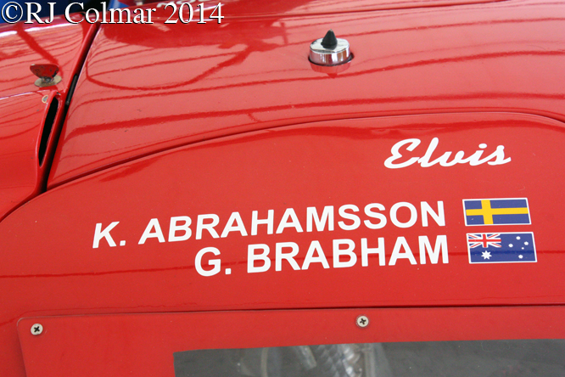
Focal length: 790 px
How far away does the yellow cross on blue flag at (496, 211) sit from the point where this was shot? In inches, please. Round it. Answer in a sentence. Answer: In camera coordinates, the yellow cross on blue flag at (496, 211) has a depth of 28 in.
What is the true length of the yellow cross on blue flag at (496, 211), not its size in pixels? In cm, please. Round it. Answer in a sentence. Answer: The estimate for the length of the yellow cross on blue flag at (496, 211) is 6 cm.
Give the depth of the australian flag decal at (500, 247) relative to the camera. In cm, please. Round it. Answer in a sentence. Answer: The australian flag decal at (500, 247) has a depth from the camera of 72 cm.
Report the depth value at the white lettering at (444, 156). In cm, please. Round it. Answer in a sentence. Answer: Looking through the camera, the white lettering at (444, 156) is about 75 cm away.
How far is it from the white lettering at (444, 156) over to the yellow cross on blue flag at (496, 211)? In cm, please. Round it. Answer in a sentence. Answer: The segment joining the white lettering at (444, 156) and the yellow cross on blue flag at (496, 211) has a length of 7 cm.
